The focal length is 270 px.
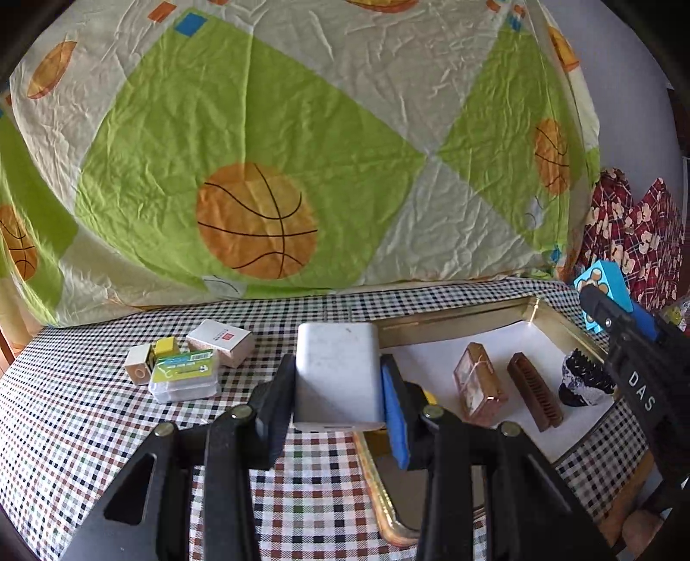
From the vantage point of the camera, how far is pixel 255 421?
75 millimetres

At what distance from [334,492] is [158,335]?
0.32m

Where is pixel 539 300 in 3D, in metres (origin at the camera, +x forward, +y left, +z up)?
(0.283, -0.277, -0.007)

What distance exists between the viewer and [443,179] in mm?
333

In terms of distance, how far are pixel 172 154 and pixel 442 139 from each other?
0.36 metres

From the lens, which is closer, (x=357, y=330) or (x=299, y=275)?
(x=357, y=330)

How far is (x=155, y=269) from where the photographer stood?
0.33 meters

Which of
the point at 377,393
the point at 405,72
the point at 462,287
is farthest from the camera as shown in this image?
the point at 462,287

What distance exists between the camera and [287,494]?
0.488 feet

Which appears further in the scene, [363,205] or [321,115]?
[363,205]

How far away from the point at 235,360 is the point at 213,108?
300 millimetres

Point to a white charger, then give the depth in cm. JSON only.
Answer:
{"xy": [338, 375], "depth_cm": 10.5}

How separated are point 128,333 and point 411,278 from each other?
1.524 feet

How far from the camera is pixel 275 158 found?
28.2 centimetres

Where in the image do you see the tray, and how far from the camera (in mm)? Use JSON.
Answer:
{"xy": [452, 321], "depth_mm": 284}

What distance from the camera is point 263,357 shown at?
28.9cm

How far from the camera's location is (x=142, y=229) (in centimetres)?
28.3

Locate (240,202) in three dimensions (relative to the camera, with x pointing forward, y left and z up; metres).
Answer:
(0.298, 0.120, 0.114)

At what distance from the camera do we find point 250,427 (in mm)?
73
